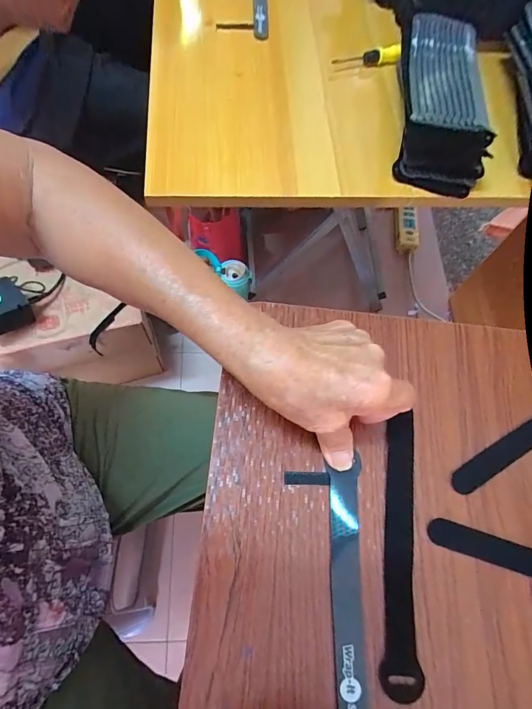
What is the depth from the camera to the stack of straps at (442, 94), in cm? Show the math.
Opposite edges: (452, 18), (439, 195)
True span across the view ≈ 20.7 cm
Span in pixels = sqrt((452 - 439)^2 + (195 - 18)^2) = 177 px
Focal length ≈ 360 px
Distance = focal length * true span / span in pixels = 360 * 20.7 / 177 = 42.1 cm
